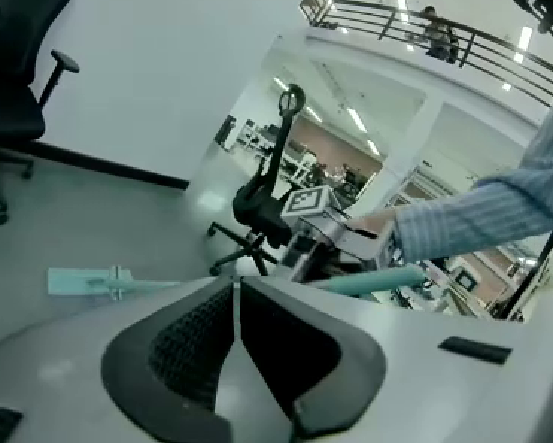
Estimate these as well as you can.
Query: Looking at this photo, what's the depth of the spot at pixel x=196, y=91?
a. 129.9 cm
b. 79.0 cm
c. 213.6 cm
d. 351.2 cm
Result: a
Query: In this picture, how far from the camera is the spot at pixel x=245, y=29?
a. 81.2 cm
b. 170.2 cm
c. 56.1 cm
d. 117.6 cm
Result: d
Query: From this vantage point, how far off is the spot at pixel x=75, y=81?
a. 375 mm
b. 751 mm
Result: b
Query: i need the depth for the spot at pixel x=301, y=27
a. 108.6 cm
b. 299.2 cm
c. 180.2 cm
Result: b
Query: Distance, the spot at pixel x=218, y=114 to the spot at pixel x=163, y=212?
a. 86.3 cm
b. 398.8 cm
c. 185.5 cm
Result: a
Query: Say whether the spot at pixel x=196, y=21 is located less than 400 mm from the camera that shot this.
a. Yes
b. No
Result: b
